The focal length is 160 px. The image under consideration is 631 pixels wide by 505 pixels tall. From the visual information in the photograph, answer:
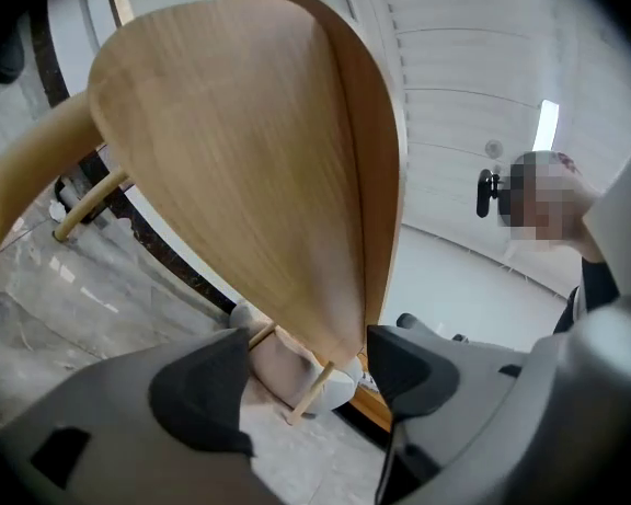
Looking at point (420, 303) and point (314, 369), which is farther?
point (420, 303)

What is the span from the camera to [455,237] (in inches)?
85.07

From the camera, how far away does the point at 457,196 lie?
1.879m

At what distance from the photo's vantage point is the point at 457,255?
2.075 m

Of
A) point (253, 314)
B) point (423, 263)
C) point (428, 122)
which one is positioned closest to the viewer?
point (253, 314)

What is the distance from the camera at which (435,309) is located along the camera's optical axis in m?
1.706

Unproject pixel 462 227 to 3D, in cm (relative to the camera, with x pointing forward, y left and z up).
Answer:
(208.8, -232.1, 39.0)

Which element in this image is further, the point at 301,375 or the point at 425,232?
the point at 425,232

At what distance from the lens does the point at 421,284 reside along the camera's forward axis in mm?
1973

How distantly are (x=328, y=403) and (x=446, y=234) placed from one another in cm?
279.7

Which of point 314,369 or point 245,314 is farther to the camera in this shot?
point 245,314

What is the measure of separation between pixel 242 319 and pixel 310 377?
0.605m

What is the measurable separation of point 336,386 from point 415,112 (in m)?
2.800

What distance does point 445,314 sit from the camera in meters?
1.621

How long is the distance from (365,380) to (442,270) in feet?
6.231

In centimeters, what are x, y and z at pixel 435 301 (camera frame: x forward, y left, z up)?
(176.6, -149.9, -62.0)

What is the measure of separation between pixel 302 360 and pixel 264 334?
0.279 metres

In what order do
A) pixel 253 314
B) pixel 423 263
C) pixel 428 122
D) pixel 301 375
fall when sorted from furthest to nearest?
pixel 423 263 > pixel 428 122 > pixel 253 314 > pixel 301 375

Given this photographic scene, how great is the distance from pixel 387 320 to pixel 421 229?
165.1cm

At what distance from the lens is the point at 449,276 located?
1.911 m

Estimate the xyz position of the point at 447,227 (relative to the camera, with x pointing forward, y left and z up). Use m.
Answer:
(2.291, -2.174, 0.409)

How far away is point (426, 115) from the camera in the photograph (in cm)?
145.6

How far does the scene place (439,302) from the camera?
173.7 cm
